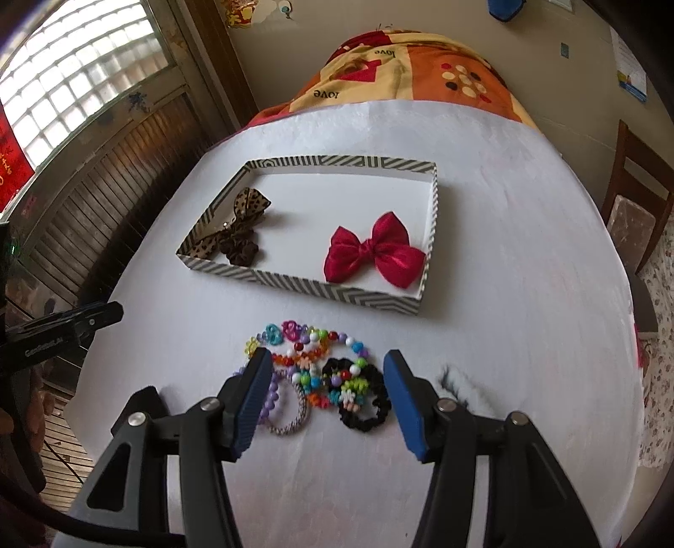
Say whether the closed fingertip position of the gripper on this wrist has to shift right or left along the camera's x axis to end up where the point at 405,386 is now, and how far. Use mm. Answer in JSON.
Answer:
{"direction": "right", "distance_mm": 29}

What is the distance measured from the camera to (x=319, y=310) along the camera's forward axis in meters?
0.270

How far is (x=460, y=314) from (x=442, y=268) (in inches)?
2.30

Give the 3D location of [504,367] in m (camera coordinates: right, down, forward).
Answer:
(0.172, 0.076, 0.195)

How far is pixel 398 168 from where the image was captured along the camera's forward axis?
34.1cm

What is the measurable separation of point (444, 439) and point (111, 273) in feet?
2.205

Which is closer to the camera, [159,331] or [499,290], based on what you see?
[499,290]

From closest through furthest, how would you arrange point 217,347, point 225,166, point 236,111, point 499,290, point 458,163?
point 499,290, point 217,347, point 458,163, point 225,166, point 236,111

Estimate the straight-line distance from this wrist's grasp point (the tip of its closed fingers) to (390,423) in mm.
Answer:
119

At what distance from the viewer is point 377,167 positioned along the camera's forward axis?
1.164ft

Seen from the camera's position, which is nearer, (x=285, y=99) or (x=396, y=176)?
(x=396, y=176)

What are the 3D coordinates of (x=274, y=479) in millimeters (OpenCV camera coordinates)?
(-47, 175, 186)

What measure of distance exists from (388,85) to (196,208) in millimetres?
453

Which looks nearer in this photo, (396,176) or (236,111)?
(396,176)

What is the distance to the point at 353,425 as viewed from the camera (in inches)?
7.63

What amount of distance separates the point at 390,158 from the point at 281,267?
0.728 feet

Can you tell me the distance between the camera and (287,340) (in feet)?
0.851

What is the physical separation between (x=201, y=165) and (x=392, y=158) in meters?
0.449

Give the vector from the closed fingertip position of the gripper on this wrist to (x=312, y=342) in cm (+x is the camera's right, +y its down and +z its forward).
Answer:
(-1.4, 1.7, 12.2)

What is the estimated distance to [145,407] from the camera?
221mm

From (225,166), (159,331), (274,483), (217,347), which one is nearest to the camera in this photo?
(274,483)

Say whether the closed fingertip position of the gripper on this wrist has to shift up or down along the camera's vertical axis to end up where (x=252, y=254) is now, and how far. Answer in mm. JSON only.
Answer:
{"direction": "up", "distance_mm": 79}

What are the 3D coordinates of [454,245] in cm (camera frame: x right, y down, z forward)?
(15.4, -5.0, 27.8)

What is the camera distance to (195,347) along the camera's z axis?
27.8 centimetres

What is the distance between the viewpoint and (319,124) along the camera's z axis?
0.423m

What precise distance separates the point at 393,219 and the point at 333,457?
0.238m

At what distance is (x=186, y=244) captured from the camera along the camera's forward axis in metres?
0.339
